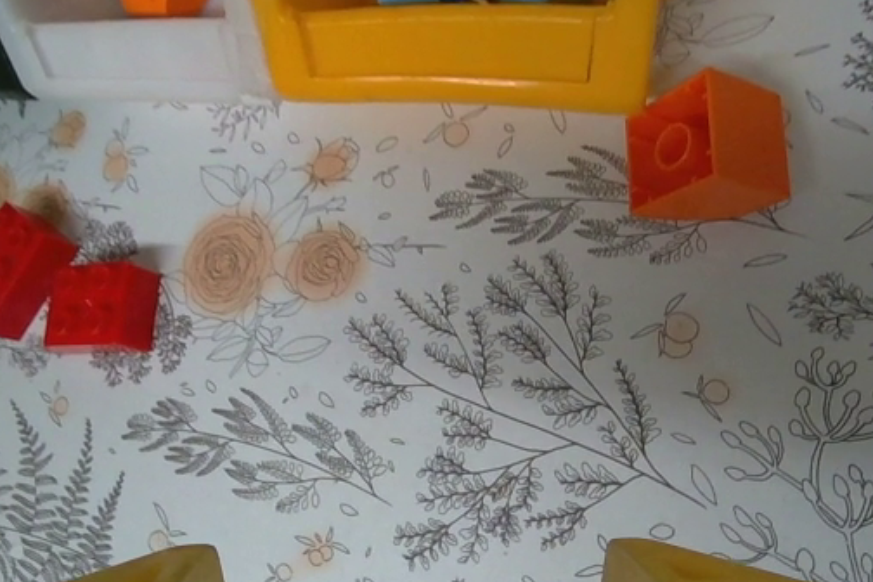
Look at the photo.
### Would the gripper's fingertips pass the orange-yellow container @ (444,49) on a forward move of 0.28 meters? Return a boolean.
true

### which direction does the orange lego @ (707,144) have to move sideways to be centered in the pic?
left

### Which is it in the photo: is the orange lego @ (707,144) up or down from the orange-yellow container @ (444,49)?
down

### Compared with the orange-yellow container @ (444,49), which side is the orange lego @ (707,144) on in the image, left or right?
right

